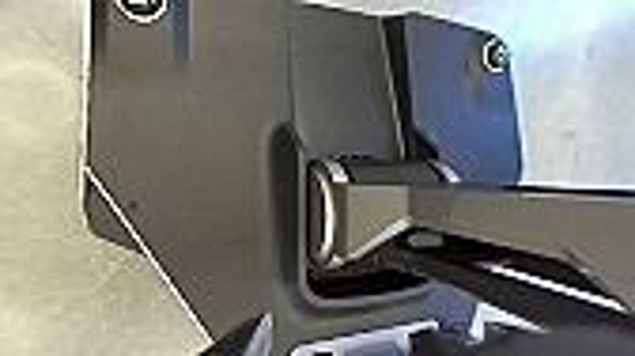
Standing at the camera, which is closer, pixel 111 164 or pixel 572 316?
pixel 572 316

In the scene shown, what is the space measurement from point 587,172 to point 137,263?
4.501ft

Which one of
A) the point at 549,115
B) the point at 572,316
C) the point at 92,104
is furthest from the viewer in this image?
the point at 549,115

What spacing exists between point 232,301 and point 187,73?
0.265m

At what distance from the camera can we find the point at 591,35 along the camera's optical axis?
1.150 metres

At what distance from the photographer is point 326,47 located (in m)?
0.517

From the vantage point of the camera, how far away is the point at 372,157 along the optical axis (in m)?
0.507

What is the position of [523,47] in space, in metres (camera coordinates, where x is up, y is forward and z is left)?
(0.394, 1.033, -0.621)

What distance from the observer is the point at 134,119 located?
1.225ft

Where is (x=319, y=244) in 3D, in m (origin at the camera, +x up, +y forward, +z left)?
(-0.070, 0.365, -0.002)

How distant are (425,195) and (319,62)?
0.314 m

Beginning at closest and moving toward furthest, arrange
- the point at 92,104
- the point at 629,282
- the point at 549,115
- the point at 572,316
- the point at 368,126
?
the point at 629,282, the point at 572,316, the point at 92,104, the point at 368,126, the point at 549,115

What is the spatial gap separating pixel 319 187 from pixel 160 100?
20.4 cm

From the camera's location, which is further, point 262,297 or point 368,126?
point 368,126

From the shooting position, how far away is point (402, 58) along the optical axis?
53.2cm

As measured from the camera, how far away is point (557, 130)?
1.099 meters

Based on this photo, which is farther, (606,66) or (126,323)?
(606,66)

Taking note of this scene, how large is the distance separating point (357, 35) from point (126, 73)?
34.0 centimetres

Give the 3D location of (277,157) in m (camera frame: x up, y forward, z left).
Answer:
(0.025, 0.416, 0.048)

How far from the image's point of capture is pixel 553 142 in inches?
43.08

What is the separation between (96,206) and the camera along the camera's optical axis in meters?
0.370

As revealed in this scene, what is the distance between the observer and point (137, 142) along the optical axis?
1.223 ft

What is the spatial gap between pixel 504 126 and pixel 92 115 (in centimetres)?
60.1
